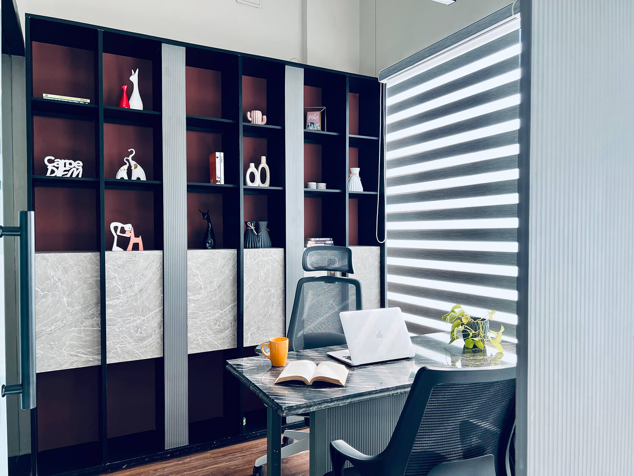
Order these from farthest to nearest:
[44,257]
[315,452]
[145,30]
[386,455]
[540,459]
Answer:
1. [145,30]
2. [44,257]
3. [315,452]
4. [386,455]
5. [540,459]

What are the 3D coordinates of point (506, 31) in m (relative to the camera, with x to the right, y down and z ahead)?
(1.10, -1.21, 2.55)

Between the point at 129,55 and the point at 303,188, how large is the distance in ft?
4.90

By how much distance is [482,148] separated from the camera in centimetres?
273

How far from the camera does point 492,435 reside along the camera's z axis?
129 cm

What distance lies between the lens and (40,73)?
277 cm

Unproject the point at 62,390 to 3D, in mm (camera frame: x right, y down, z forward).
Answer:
(-1652, 987, 2840)

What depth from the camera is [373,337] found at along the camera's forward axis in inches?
73.2

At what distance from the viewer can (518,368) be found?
0.38 metres

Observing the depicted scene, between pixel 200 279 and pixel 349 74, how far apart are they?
195 centimetres

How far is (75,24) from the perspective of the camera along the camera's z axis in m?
2.53

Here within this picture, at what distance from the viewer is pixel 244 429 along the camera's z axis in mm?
3072

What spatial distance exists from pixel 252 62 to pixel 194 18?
1.91 feet

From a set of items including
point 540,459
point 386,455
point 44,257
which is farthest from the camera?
point 44,257

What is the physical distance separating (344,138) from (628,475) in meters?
3.20

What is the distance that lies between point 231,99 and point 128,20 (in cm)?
86

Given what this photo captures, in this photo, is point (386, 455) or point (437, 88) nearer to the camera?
point (386, 455)

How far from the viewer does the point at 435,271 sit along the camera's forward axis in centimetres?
311

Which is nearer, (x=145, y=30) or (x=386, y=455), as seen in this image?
(x=386, y=455)

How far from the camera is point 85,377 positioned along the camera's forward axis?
9.52 ft

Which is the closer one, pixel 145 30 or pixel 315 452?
pixel 315 452

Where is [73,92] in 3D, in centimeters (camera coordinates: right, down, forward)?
(-159, -95, 286)

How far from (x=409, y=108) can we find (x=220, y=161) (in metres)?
1.50
